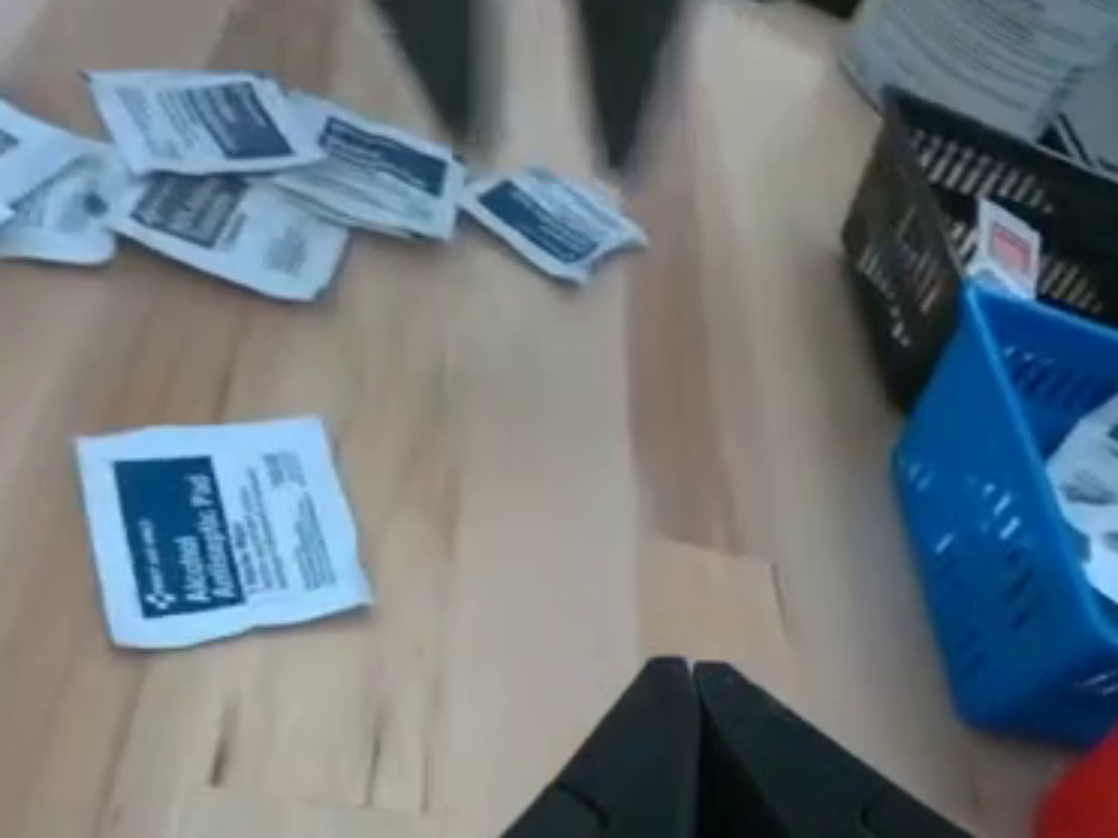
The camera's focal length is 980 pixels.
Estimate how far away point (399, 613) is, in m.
0.20
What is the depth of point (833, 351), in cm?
32.0
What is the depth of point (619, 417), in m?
0.26
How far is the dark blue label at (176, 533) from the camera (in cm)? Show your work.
Physical span ≈ 1.8 cm
Endpoints: (130, 543), (224, 523)
Apparent span = √((224 − 130)² + (543 − 523)²) = 96 px
Distance from the camera = focal length × physical span / apparent span = 980 × 1.8 / 96 = 18.4 cm
